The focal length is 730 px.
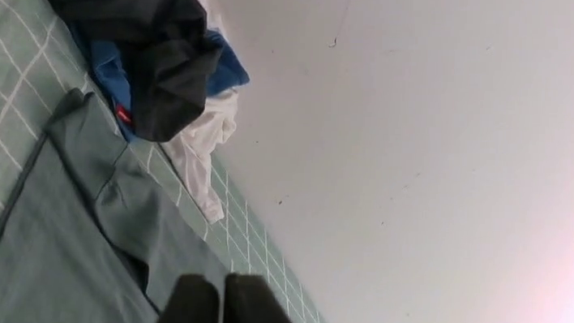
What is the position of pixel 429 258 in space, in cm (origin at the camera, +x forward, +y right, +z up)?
(93.3, 17.4, -12.0)

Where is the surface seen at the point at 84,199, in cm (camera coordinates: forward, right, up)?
(47.9, -13.5, -2.5)

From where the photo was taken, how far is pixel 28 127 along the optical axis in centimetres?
45.1

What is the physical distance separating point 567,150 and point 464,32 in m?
0.187

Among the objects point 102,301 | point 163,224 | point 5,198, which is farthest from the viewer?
point 163,224

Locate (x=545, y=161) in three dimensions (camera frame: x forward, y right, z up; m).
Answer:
(0.857, 0.287, 0.001)

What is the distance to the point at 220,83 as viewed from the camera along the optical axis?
737 millimetres

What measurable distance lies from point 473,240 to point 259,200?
0.263 metres

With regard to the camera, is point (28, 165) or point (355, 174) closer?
point (28, 165)

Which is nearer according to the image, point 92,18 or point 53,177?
point 53,177

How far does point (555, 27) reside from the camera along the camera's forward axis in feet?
2.545

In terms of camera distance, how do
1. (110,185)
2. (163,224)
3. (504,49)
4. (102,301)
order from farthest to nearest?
1. (504,49)
2. (163,224)
3. (110,185)
4. (102,301)

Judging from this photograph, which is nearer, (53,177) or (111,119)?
(53,177)

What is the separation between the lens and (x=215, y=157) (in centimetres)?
83.8

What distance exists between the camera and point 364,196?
88.8 cm

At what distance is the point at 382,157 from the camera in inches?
33.91

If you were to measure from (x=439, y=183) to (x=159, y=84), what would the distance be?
0.408m

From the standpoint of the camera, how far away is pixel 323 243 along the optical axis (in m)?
0.925

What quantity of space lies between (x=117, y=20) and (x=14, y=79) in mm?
140

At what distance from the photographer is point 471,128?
84.0 cm

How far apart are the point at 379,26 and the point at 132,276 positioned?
41.2 cm

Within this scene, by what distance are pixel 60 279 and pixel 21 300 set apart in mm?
43

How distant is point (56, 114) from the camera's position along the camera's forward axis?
0.494 m
